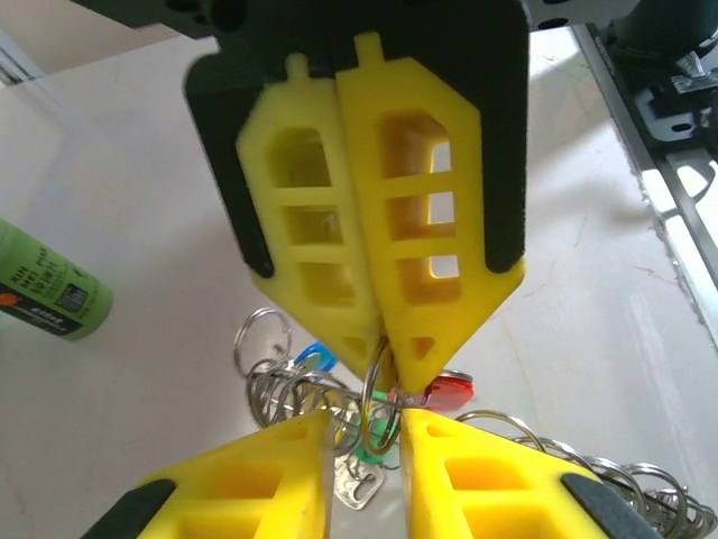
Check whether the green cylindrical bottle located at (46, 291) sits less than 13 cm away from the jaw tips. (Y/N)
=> N
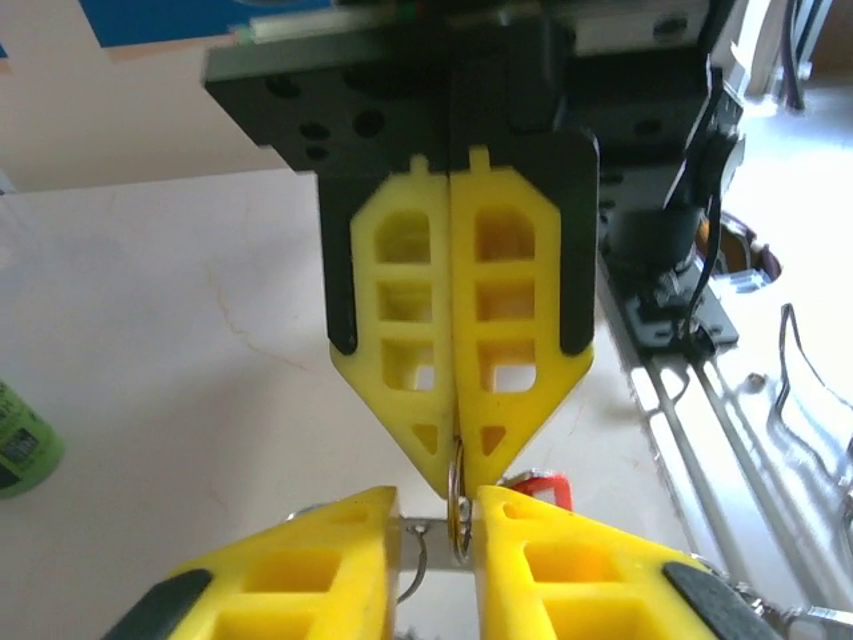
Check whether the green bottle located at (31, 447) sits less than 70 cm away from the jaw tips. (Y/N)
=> Y
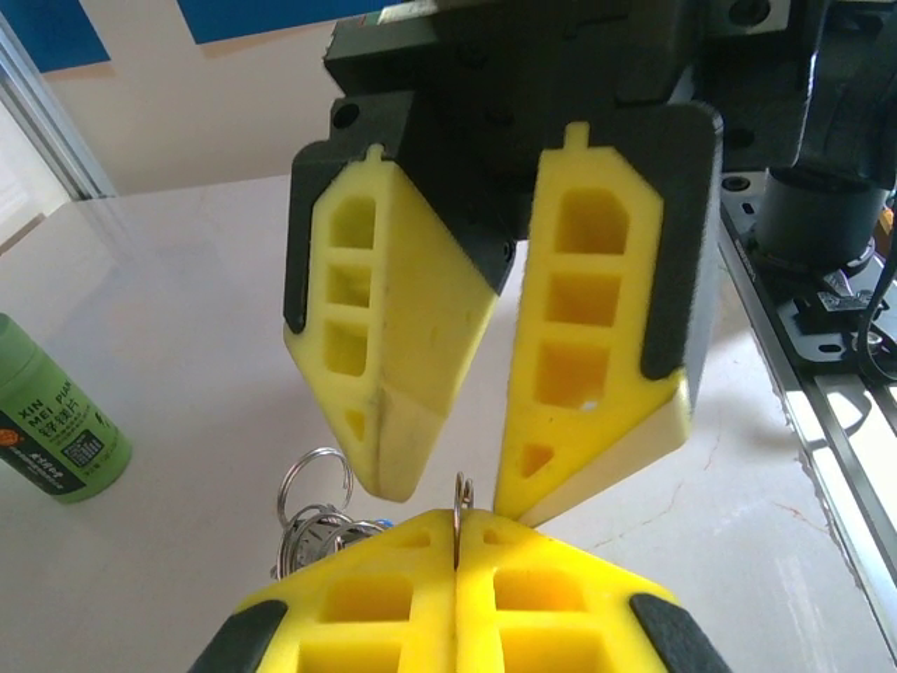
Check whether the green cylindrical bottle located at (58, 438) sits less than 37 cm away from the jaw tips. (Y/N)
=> Y
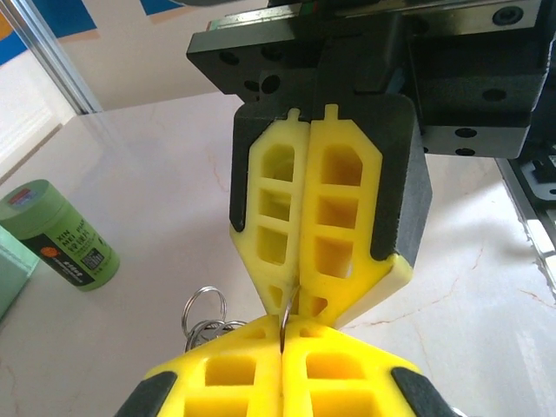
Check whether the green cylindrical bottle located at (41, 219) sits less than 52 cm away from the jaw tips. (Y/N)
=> Y
